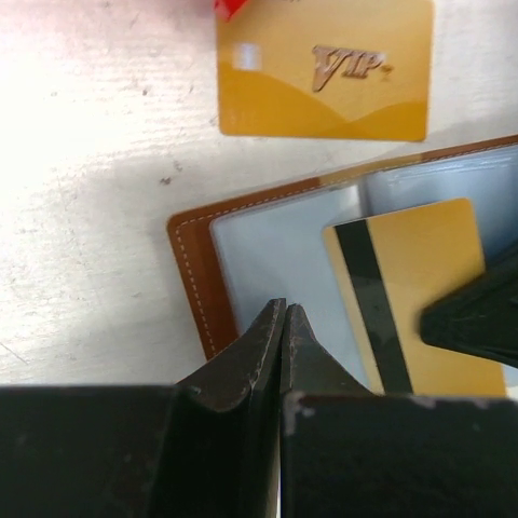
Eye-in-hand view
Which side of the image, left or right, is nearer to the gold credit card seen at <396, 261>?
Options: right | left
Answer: right
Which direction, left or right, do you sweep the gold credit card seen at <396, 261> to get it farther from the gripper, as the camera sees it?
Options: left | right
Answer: right
